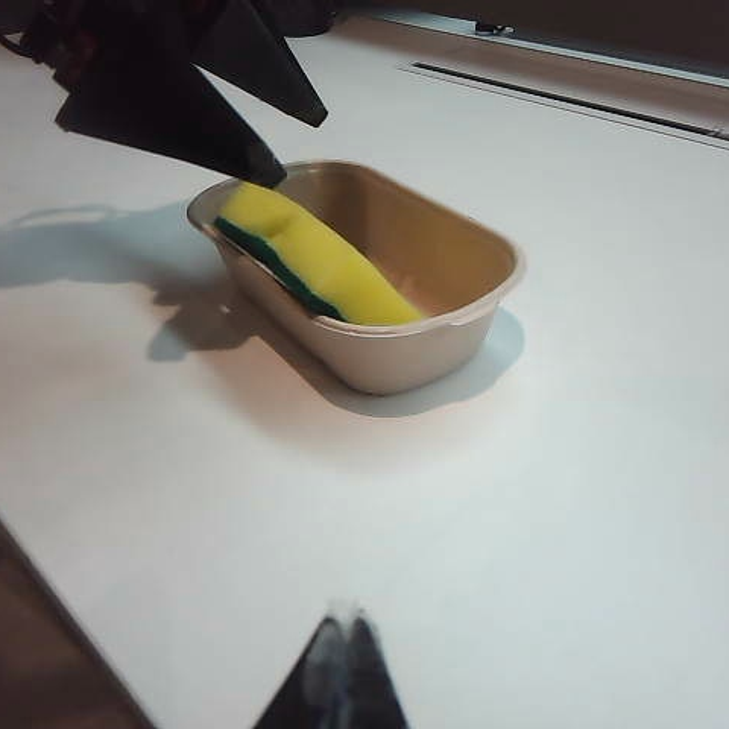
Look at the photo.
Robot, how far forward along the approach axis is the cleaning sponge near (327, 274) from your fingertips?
20.9 cm or so.
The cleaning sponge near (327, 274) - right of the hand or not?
nope
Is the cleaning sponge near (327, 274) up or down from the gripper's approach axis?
Move the gripper down.
